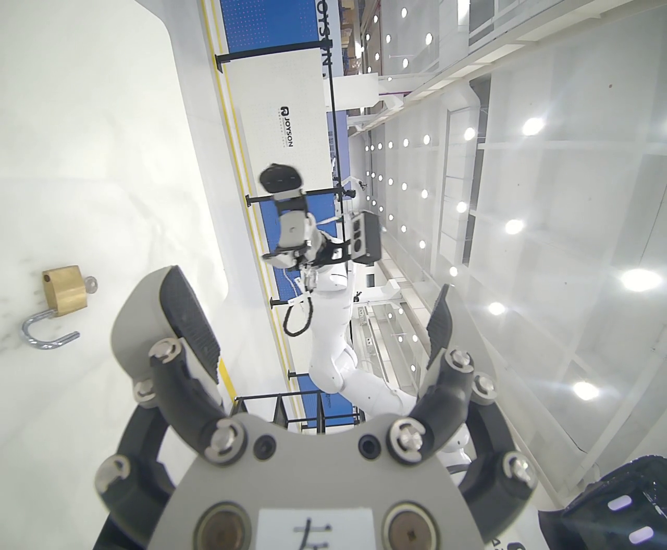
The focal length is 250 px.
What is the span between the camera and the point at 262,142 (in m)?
2.654

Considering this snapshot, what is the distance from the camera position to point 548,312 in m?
4.201

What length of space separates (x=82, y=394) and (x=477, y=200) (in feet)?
21.889

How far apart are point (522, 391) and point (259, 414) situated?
5334 millimetres

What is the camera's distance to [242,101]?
8.210 feet

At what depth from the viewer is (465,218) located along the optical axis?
5.781 meters

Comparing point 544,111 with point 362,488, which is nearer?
point 362,488

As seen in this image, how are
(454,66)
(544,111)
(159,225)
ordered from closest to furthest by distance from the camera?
(159,225)
(544,111)
(454,66)

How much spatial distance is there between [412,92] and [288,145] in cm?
499.4

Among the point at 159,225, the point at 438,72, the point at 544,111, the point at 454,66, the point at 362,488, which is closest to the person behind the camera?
the point at 362,488

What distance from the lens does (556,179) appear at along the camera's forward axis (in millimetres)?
3727

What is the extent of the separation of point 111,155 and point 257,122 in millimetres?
2733

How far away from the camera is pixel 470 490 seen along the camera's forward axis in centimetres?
6.2

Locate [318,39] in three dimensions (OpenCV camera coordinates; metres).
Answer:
(-0.057, -2.254, 2.256)

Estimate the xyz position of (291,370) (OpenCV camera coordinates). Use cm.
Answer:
(-57.2, 167.0, 437.5)

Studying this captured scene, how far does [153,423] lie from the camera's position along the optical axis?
0.073m

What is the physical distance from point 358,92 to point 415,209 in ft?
11.298

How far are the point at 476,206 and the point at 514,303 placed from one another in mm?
2281

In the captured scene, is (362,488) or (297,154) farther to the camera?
(297,154)

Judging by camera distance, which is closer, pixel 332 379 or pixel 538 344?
pixel 332 379

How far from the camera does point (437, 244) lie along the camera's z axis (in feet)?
22.261

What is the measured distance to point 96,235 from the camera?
0.277 m

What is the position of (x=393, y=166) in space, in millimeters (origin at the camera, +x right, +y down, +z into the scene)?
(2156, -3382, 7690)
